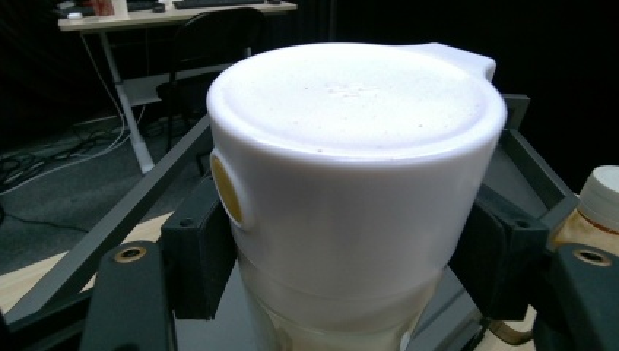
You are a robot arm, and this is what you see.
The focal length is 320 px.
Distance of point 539,265 from the lens? 7 cm.
How far does point 118,171 lie from the point of view of this shot? 173 cm.
I need to know which is nearer the camera, point 83,195 or point 124,145. Point 83,195.
How far apart are point 539,265 and point 313,256 in real space, point to point? 5 cm.
Need the closer of point 313,256 and point 9,123 to the camera. Point 313,256.
What's the straight distance from point 124,145 over to point 102,198? 53 cm.
i need the depth for point 102,198 155 cm.
